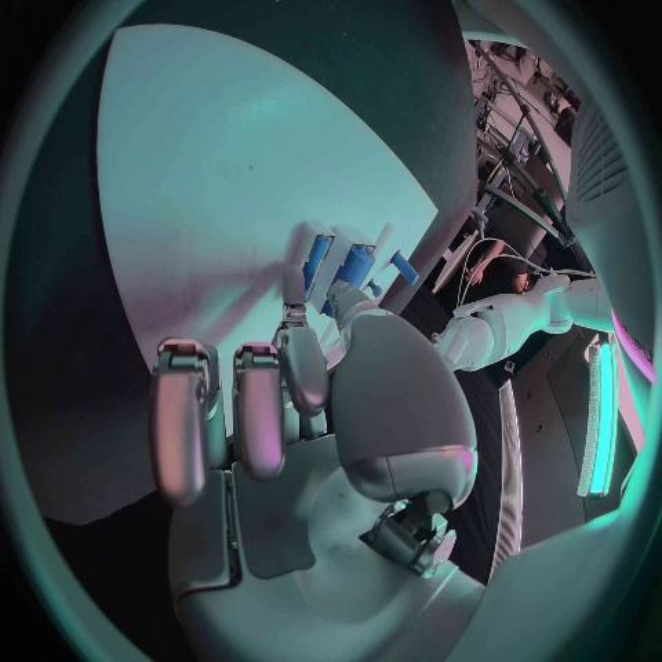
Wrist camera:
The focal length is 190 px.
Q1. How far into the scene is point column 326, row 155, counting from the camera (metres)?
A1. Approximately 0.093 m

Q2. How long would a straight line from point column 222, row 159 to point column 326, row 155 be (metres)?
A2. Approximately 0.061 m

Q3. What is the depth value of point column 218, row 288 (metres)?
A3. Approximately 0.105 m

